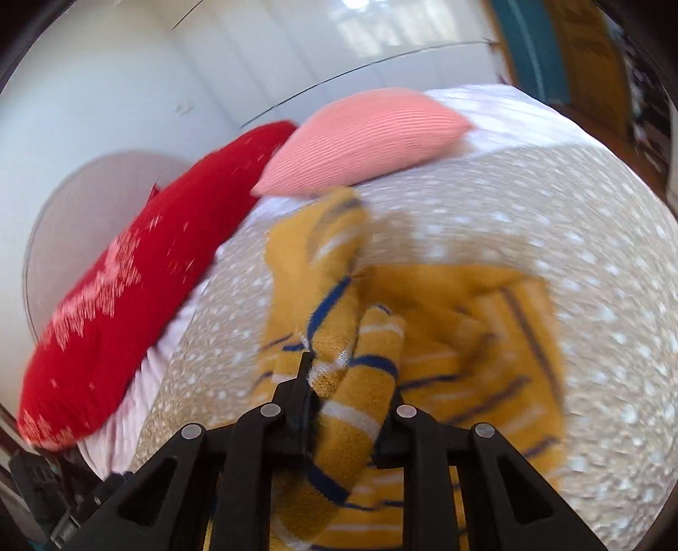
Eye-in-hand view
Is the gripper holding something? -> Yes, the gripper is holding a piece of fabric.
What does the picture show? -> A black gripper lifts a striped mustard-yellow cloth above a bed with a patterned grey-beige cover, with a red pillow and a pink cushion at the far side.
Estimate depth: the spot at <394, 247>. Round it. -> 11 in.
Looking at this photo, what's the depth of the salmon cushion at <369, 136>? Round it. -> 13 in.
What is the distance between the camera and the spot at <165, 277>? Round it. -> 17 in.
